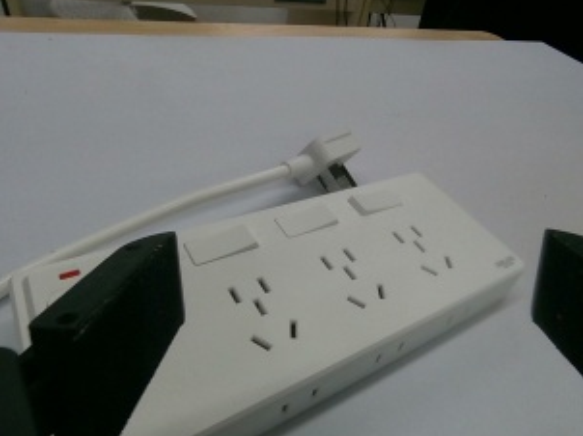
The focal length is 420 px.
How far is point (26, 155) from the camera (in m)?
0.240
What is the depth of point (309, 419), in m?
0.160
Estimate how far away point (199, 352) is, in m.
0.146
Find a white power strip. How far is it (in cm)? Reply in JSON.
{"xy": [334, 278], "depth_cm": 18.2}
